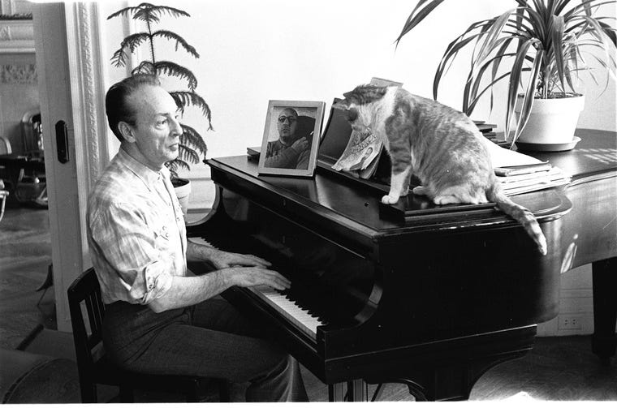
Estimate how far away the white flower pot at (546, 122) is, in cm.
295.9
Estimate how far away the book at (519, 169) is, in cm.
235.2
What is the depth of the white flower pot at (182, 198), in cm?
354.7
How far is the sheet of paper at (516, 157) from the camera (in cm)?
244.3
